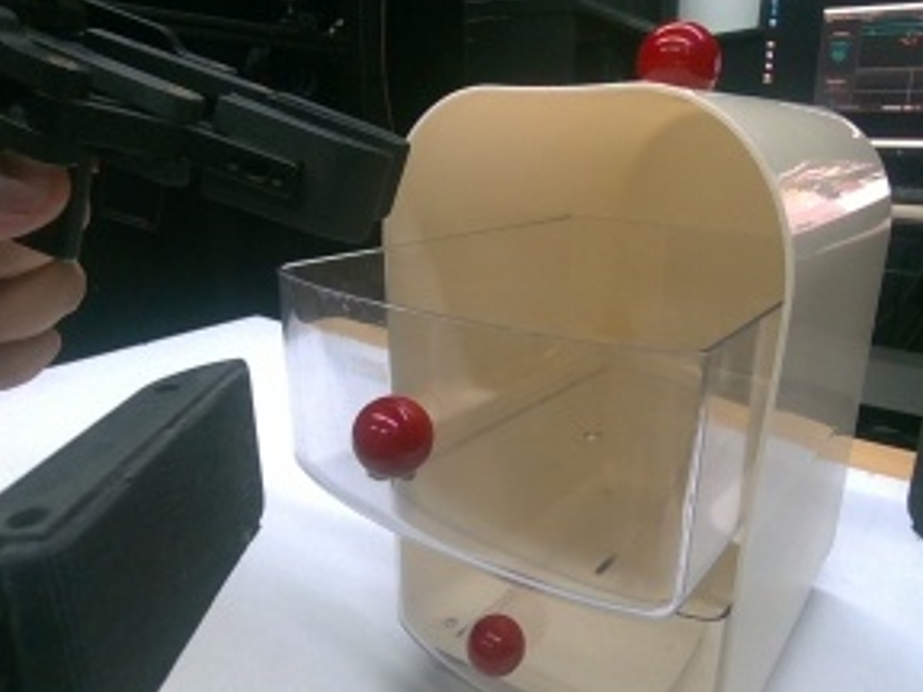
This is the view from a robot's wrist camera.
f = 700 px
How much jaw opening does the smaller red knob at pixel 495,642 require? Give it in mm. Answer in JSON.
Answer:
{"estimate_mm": 16}
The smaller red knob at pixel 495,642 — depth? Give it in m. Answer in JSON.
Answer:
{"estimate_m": 0.202}
